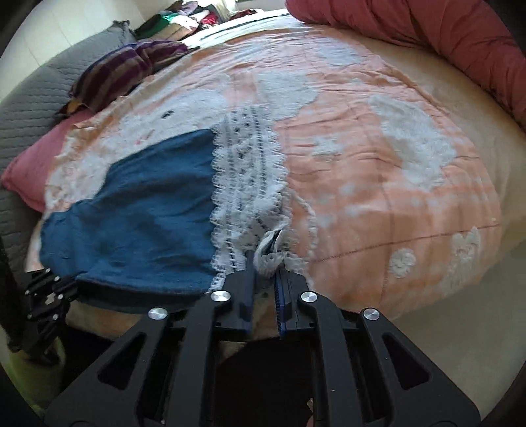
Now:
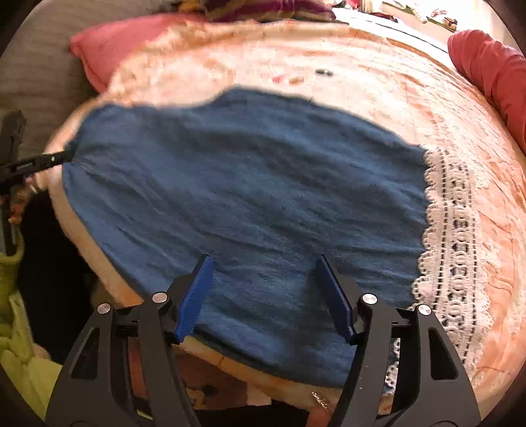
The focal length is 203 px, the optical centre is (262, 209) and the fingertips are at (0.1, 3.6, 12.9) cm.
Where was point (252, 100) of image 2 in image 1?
[119, 169]
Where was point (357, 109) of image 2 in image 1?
[183, 129]
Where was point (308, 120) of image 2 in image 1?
[146, 162]
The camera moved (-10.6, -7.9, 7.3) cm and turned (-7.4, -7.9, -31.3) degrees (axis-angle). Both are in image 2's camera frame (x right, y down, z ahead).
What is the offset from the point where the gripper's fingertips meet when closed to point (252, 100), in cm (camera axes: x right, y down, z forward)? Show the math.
In image 1: (119, 169)
Lens distortion: too large to triangulate
Depth by eye ≈ 18.9 cm
Right of the camera ≈ -1.0 cm
Down from the camera ≈ -11.4 cm
From the fingertips = (right, down, depth) - fingertips = (-1.0, -11.4, 18.9) - (0.1, 3.6, 12.9) = (-1.1, -15.0, 6.0) cm
Would the fingertips close on that exact spot? no
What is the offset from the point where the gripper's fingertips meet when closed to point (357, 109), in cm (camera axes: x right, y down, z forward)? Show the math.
In image 1: (183, 129)
Lens distortion: too large to triangulate
Depth by eye ≈ 20.4 cm
Right of the camera ≈ 11.5 cm
Down from the camera ≈ -12.1 cm
From the fingertips = (right, down, depth) - fingertips = (11.5, -12.1, 20.4) - (0.1, 3.6, 12.9) = (11.4, -15.7, 7.5) cm
Would the fingertips close on that exact spot? no
